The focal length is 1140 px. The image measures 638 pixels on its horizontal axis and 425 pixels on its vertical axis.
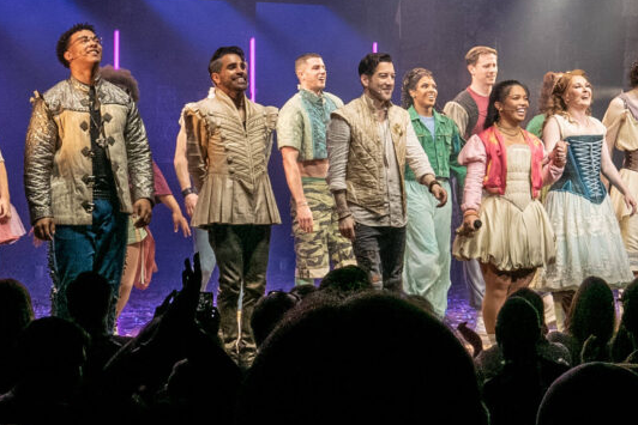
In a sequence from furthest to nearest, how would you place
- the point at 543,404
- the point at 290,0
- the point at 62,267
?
1. the point at 290,0
2. the point at 62,267
3. the point at 543,404

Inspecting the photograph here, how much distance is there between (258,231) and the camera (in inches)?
250

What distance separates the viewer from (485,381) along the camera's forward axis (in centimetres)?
290

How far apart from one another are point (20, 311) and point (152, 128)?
26.2 feet

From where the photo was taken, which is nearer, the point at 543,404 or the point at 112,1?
the point at 543,404

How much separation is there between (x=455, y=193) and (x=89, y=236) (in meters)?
4.04

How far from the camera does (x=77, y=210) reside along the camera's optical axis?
18.6 ft

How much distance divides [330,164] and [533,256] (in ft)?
4.15

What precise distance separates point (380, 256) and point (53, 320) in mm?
4437

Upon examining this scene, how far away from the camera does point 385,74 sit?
6.52m

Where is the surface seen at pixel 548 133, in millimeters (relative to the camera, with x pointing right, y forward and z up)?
(1387, 6846, 478)

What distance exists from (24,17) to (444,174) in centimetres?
483

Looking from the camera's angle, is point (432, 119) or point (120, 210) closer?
point (120, 210)

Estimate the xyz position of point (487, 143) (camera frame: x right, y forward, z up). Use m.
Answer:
(0.98, 6.61, 0.41)

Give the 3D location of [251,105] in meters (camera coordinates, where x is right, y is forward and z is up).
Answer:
(-0.38, 6.41, 0.60)

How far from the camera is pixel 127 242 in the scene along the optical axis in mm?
6020

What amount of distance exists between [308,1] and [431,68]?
1.42 m

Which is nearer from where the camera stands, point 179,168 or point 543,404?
point 543,404

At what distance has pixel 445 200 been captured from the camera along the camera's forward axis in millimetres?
6366

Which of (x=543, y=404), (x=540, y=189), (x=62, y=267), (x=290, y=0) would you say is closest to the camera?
(x=543, y=404)

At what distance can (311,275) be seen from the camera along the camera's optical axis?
7013 millimetres

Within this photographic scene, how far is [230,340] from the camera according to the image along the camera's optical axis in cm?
637

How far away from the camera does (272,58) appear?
11.2 m
